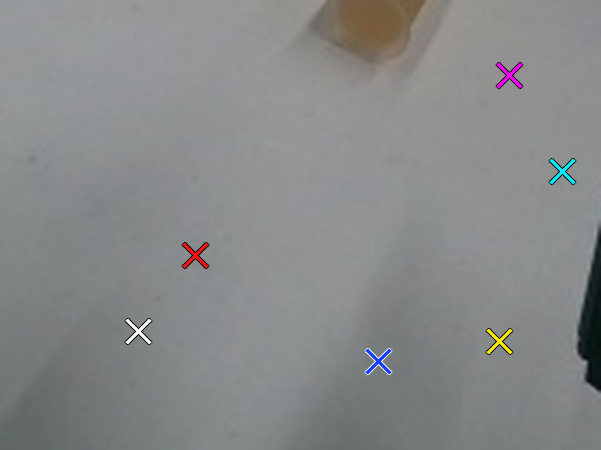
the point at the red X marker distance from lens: 0.138 metres
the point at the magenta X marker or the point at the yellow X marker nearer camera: the point at the yellow X marker
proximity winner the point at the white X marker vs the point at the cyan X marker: the point at the white X marker
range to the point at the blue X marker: 0.136 metres
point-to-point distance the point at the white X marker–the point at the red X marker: 0.019 metres
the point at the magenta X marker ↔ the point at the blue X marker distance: 0.087 metres
